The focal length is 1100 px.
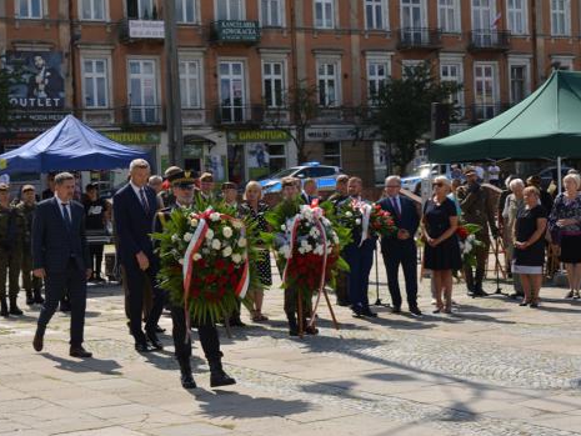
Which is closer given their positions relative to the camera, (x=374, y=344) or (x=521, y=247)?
(x=374, y=344)

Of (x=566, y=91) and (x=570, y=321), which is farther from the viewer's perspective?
(x=566, y=91)

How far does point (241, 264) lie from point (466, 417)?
8.66 feet

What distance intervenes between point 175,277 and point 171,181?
1.35 metres

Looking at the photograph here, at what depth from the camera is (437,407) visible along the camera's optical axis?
843 cm

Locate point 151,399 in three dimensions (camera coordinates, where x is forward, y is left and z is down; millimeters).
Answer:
(9100, 1149, 1500)

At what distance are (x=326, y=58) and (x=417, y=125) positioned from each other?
17.2 feet

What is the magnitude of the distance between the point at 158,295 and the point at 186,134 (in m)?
35.7

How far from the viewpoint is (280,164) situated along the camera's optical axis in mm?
49604

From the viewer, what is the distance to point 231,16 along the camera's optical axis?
159ft

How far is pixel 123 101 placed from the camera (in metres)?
46.1

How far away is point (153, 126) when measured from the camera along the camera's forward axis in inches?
1830

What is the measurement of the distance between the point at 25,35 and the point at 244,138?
10.5 meters

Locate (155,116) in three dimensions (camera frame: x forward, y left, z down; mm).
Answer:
(46862, 5767, -4326)

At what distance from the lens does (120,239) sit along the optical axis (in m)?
11.6

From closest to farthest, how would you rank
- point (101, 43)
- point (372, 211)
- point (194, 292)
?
point (194, 292) → point (372, 211) → point (101, 43)

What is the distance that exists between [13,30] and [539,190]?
32.2m

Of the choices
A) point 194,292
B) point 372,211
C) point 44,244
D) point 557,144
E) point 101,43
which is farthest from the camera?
point 101,43

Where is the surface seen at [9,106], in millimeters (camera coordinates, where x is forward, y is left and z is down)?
(40957, 10520, -4161)

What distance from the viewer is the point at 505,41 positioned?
5476 cm

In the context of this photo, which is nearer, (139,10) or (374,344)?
(374,344)

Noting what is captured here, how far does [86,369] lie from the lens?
10.7 metres

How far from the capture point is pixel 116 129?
151 ft
